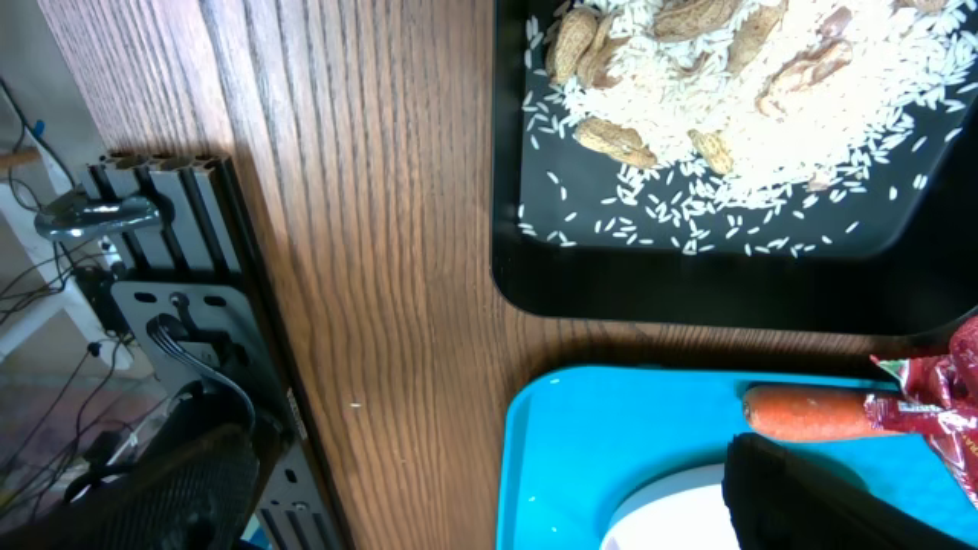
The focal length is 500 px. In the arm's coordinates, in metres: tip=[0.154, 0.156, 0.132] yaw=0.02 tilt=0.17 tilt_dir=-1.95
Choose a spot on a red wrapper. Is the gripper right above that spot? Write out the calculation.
Red wrapper: pixel (935, 411)
Spot straight below the gripper: (509, 194)
Offset right in the image ≈ 0.195 m
Offset up in the image ≈ -0.093 m
Image right, in the arm's axes = (cos(yaw), sin(yaw)) = (cos(0.02), sin(0.02)) = (1.000, 0.020)
Image up, in the arm's axes = (-sin(yaw), cos(yaw)) = (-0.020, 1.000)
Move = offset right * image right + offset up * image up = 0.195 * (1.000, 0.020) + (-0.093) * (-0.020, 1.000) = (0.197, -0.089) m
Target = tip + move = (0.154, 0.156) + (0.197, -0.089) = (0.351, 0.067) m
Length of the move = sqrt(0.197^2 + (-0.089)^2) = 0.216 m
Lined up (within 0.02 m)? 0.216 >= 0.02, so no
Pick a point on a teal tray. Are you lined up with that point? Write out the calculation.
Teal tray: pixel (613, 427)
Spot straight below the gripper: (509, 194)
Offset right in the image ≈ 0.068 m
Offset up in the image ≈ -0.166 m
Image right, in the arm's axes = (cos(yaw), sin(yaw)) = (cos(0.02), sin(0.02)) = (1.000, 0.020)
Image up, in the arm's axes = (-sin(yaw), cos(yaw)) = (-0.020, 1.000)
Move = offset right * image right + offset up * image up = 0.068 * (1.000, 0.020) + (-0.166) * (-0.020, 1.000) = (0.071, -0.165) m
Target = tip + move = (0.154, 0.156) + (0.071, -0.165) = (0.225, -0.009) m
Length of the move = sqrt(0.071^2 + (-0.165)^2) = 0.180 m
Lined up (within 0.02 m)? 0.180 >= 0.02, so no
